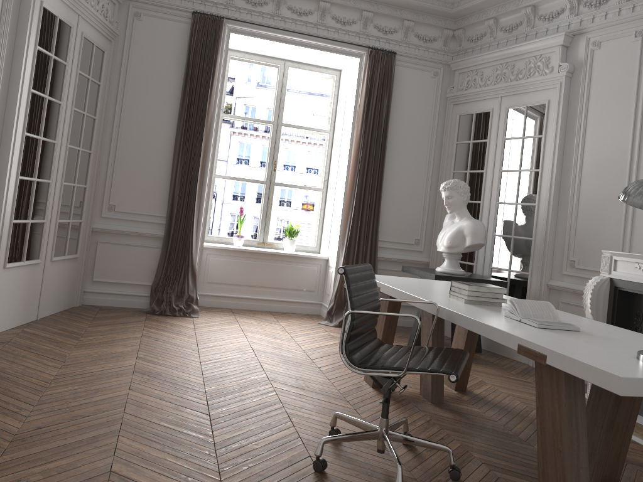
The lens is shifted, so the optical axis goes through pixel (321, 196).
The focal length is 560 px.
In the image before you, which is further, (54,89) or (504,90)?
(504,90)

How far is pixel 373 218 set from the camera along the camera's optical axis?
629 centimetres

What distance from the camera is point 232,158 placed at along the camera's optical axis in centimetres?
949

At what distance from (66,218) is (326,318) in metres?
2.82

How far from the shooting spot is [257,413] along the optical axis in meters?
3.11

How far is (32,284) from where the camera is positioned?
455cm

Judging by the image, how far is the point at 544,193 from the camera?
526cm

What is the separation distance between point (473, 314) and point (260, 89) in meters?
7.54

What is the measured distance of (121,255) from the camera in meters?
5.66

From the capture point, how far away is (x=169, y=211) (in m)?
5.68

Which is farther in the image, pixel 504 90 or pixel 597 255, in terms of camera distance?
pixel 504 90

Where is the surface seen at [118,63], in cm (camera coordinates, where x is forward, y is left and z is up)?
(568, 207, 136)

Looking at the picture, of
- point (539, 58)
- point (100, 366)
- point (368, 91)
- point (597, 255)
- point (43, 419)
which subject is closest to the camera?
point (43, 419)

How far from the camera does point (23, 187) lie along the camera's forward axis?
4.25m

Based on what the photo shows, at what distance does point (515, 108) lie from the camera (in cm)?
569

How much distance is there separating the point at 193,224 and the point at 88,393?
278cm

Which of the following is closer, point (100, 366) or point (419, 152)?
point (100, 366)

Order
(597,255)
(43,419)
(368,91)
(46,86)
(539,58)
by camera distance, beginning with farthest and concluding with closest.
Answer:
(368,91) → (539,58) → (597,255) → (46,86) → (43,419)

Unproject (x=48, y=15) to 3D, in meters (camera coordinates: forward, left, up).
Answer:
(4.31, 2.12, 1.40)

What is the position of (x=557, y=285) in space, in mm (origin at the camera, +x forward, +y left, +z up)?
(5032, -2138, -810)

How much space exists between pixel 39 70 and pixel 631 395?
14.3 feet

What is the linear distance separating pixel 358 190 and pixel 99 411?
3.86m

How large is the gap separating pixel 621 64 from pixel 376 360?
3779 millimetres
